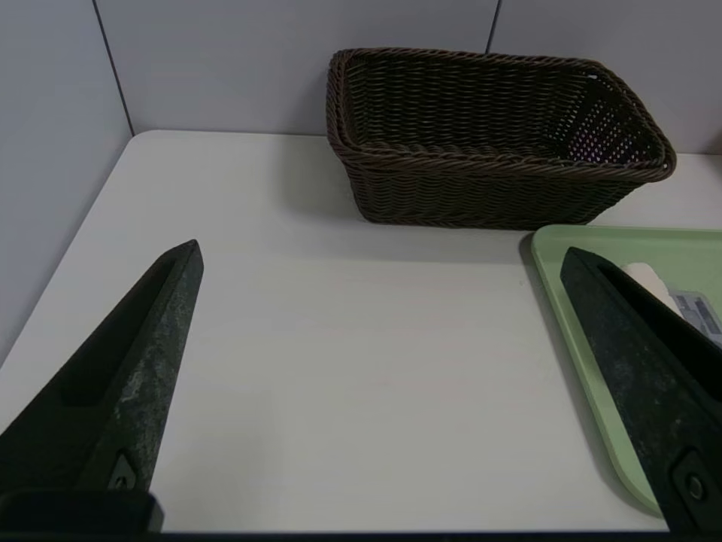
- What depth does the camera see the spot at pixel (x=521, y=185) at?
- 42.0cm.
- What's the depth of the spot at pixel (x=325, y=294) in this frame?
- 41.1cm.
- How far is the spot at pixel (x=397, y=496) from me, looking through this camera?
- 30.0cm from the camera.
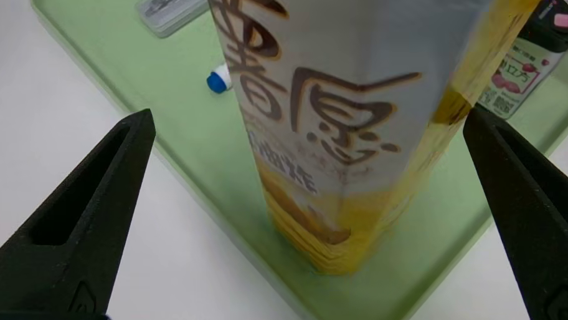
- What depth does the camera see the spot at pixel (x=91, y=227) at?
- 7.8cm.
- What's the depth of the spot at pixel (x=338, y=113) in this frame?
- 8.0cm.
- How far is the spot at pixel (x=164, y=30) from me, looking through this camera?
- 29.8cm from the camera.
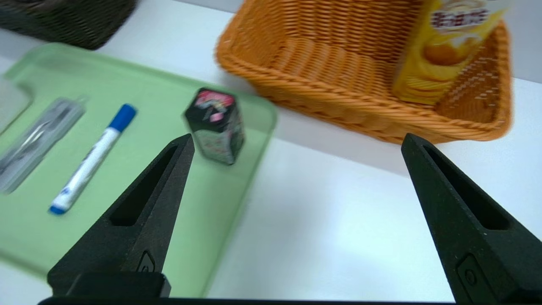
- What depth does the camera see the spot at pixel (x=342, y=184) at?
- 30.7cm.
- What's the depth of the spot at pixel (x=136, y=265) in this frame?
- 6.8cm.
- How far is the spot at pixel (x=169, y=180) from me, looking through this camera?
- 9.3cm from the camera.
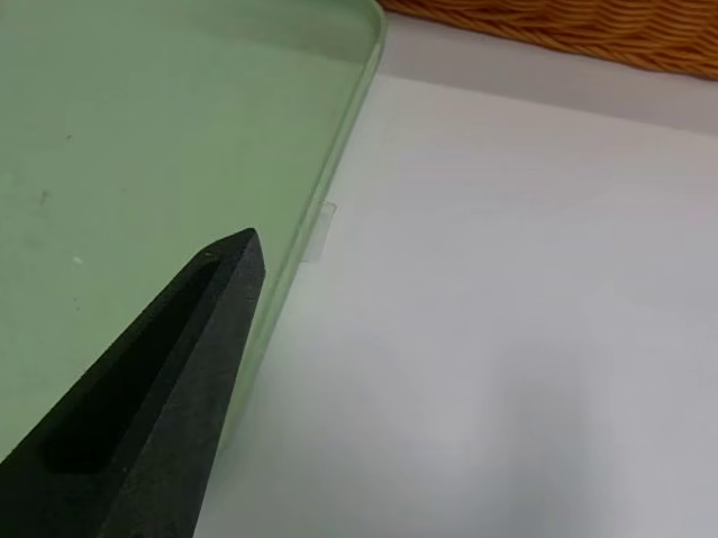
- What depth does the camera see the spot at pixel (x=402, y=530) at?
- 22.6cm.
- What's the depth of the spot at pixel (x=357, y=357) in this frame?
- 26.3cm.
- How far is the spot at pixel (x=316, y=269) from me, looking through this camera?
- 28.6cm from the camera.
